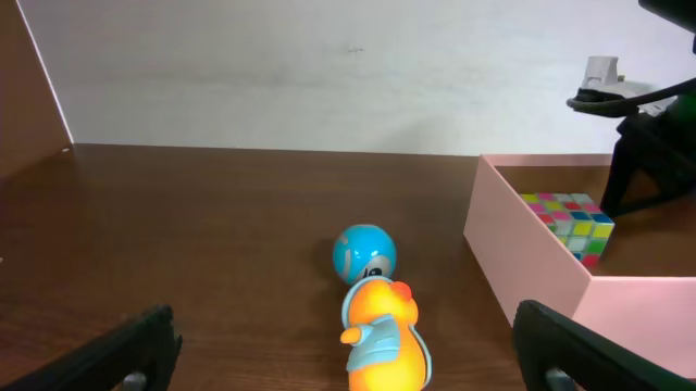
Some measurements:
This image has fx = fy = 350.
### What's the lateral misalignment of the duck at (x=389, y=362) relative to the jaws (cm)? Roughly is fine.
Approximately 3 centimetres to the right.

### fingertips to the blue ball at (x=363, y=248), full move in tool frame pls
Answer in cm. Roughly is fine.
Move the gripper 1 centimetre to the right, 11 centimetres down and 19 centimetres forward.

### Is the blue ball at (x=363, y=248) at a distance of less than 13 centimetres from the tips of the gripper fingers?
no

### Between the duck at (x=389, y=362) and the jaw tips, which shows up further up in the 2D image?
In the 2D image, the jaw tips appear further up.

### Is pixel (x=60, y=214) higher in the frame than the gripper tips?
Yes.

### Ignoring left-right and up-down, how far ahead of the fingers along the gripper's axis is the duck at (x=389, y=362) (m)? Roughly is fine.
About 0.08 metres.

